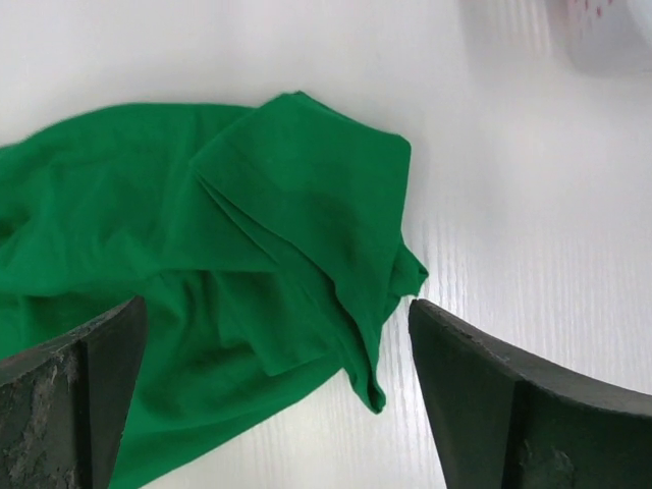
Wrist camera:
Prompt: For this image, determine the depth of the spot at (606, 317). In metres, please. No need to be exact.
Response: 0.27 metres

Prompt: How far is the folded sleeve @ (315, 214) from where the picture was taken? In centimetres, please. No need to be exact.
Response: 24 centimetres

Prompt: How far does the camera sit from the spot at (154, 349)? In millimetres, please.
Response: 243 millimetres

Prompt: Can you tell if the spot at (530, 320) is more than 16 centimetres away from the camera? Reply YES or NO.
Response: YES

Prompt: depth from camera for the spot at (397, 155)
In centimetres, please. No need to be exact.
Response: 25 centimetres

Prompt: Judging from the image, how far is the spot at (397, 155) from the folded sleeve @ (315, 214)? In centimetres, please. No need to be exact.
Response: 6 centimetres

